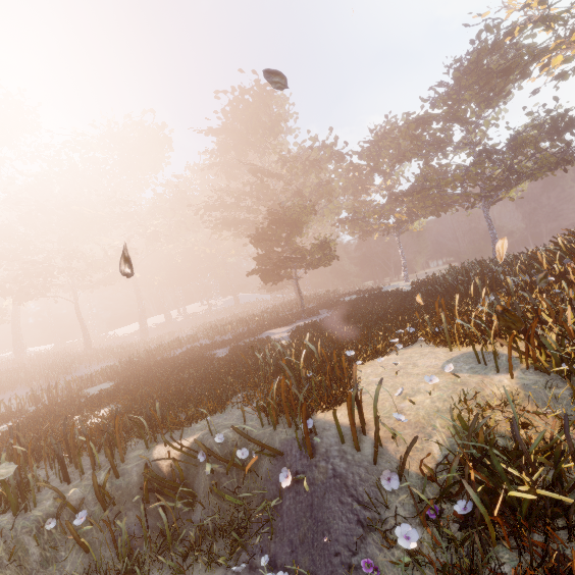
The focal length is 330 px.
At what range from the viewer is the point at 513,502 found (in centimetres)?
415

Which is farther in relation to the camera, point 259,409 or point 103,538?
point 259,409

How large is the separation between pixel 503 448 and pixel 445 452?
0.78m

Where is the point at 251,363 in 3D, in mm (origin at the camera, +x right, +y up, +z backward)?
(-1483, -3002, -13106)

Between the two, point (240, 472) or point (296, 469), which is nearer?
point (296, 469)

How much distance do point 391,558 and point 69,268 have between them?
44295 millimetres

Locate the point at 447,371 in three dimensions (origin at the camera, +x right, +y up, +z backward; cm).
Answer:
(320, -168, -682)

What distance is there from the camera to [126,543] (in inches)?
232

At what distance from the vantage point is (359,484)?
188 inches

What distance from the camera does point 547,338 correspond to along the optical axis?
21.3ft

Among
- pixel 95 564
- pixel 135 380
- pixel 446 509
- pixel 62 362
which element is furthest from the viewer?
pixel 62 362

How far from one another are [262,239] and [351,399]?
63.0 feet

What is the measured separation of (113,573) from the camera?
5.09 metres

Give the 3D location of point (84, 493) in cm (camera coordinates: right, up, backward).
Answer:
(-406, -409, -647)

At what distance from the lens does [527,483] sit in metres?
4.09

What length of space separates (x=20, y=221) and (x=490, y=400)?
5157 centimetres

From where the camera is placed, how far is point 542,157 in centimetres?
2587

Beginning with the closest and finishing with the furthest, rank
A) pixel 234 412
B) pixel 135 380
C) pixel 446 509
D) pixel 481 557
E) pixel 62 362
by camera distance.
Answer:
pixel 481 557, pixel 446 509, pixel 234 412, pixel 135 380, pixel 62 362

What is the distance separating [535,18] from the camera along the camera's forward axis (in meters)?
22.2

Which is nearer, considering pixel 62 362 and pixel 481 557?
pixel 481 557

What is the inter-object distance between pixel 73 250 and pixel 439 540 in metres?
43.4

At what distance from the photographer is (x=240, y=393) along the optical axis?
9.29 metres

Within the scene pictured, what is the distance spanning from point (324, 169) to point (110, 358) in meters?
33.9
